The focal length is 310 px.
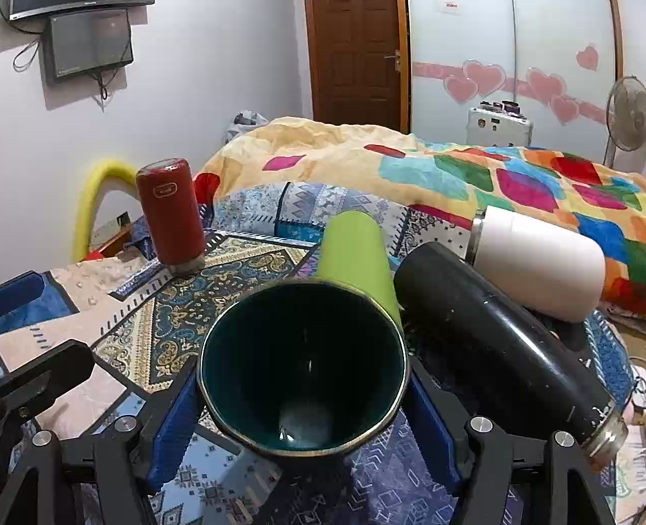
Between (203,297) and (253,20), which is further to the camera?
(253,20)

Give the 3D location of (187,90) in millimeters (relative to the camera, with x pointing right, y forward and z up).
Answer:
(-702, 1381, 941)

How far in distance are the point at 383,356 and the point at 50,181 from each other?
1.31m

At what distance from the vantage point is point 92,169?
3.249 feet

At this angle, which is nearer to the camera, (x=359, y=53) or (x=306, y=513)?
(x=306, y=513)

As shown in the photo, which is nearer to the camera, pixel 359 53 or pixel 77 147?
pixel 77 147

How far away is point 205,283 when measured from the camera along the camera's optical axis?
0.32 metres

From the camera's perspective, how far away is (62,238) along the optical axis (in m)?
0.91

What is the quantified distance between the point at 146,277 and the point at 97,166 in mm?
1077

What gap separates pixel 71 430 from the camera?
151 millimetres

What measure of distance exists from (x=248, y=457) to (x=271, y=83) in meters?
2.49

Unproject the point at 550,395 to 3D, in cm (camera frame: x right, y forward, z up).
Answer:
(12.4, 12.3, -6.7)

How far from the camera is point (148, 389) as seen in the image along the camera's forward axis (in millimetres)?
195

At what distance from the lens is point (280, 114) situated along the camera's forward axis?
231.9 cm

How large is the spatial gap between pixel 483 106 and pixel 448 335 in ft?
5.84

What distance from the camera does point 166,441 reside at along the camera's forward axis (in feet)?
0.21

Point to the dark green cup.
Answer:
[305,373]

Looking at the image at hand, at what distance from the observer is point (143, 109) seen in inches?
45.48
